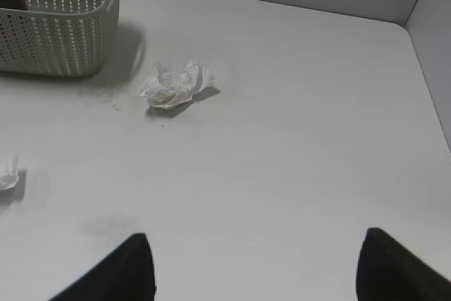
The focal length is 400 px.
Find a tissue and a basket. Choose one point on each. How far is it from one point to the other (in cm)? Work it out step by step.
Tissue: pixel (164, 94), depth ≈ 45.0 cm
Basket: pixel (62, 37), depth ≈ 42.2 cm
Gap across the image ≈ 11.2 cm
Depth gap = 45.0 − 42.2 = 2.8 cm
Distance = √(gap across the image² + depth gap²) = √(11.2² + 2.8²) = 11.5 cm
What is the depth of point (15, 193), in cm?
37.8
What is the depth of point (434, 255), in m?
0.416
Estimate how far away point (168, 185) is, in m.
0.412
